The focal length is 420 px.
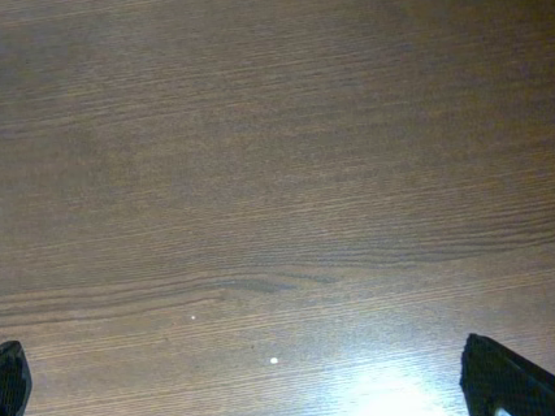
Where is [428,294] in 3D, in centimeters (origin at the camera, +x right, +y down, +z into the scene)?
(13.1, 7.6, 38.8)

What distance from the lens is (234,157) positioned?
14.73 inches

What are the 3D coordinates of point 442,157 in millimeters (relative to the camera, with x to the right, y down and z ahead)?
(147, -45, 398)

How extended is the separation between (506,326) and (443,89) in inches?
8.66

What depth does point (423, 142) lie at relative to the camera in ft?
1.303

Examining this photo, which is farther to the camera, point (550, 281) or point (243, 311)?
point (550, 281)

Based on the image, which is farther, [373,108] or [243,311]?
[373,108]

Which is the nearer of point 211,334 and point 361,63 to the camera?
point 211,334

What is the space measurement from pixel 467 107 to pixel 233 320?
286mm

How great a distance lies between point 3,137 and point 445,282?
0.414 meters

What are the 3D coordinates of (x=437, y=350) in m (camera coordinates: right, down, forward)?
(0.139, 0.125, 0.385)

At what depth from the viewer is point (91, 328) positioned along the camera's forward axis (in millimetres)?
348

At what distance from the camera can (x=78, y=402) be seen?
34.2cm

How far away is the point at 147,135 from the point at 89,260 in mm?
121

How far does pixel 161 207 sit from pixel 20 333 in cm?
16.4

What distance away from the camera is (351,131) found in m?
0.390

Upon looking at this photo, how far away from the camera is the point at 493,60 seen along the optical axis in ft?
1.351

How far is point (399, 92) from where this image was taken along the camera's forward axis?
39.8 centimetres

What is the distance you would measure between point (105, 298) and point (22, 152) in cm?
14.9

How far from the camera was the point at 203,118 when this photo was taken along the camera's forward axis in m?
0.373

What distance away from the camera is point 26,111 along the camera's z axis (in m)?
0.354
